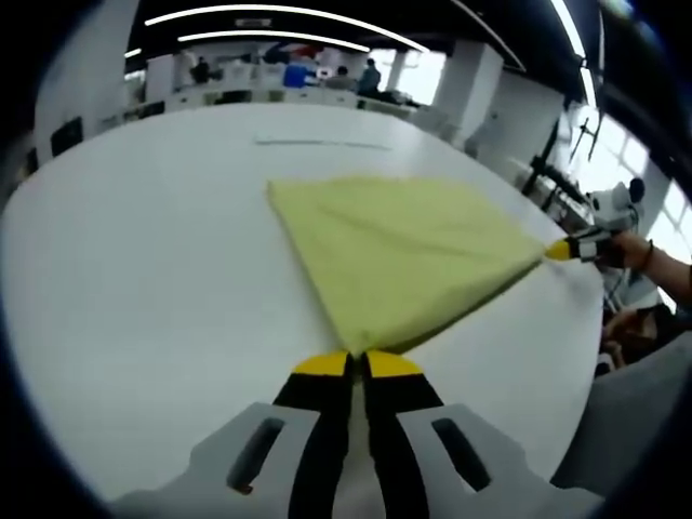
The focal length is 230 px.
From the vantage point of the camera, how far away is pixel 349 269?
16.2 cm

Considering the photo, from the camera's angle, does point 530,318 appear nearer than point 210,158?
Yes

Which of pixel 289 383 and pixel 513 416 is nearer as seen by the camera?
pixel 289 383

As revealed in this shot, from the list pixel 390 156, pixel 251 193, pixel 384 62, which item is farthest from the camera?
pixel 384 62

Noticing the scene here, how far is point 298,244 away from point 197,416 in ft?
0.470

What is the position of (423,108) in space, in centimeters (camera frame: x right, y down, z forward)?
(74.8, -159.0, 207.9)

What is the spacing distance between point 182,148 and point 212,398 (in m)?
0.416

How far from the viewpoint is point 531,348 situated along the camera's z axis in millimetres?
149

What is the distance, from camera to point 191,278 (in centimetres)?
13.2

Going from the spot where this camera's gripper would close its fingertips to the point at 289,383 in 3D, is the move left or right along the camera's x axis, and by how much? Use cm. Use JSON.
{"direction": "left", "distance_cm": 2.4}

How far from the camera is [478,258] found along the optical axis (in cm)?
20.9

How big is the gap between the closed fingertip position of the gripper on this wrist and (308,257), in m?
0.072

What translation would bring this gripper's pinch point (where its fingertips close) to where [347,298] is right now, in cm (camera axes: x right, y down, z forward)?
(-0.2, -2.2, 1.7)

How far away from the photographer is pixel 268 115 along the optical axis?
554mm

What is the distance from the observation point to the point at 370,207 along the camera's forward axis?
0.238 metres

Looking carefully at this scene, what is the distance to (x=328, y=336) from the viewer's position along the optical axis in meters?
0.130

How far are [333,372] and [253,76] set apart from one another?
2512 mm

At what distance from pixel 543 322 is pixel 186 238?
14.02 inches

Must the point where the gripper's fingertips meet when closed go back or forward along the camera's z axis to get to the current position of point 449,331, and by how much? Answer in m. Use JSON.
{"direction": "forward", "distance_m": 0.025}

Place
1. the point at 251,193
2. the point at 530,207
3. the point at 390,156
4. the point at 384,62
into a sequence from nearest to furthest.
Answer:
the point at 251,193 < the point at 390,156 < the point at 530,207 < the point at 384,62

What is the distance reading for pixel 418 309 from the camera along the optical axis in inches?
5.61

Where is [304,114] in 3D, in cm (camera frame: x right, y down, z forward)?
(-16.2, -44.6, 62.5)

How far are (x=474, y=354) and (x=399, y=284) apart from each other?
0.253ft

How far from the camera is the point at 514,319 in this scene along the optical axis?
0.563ft

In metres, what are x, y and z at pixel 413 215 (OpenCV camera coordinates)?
(0.064, -0.042, 0.246)

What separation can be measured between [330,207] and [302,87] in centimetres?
237.9

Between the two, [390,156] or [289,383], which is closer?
[289,383]
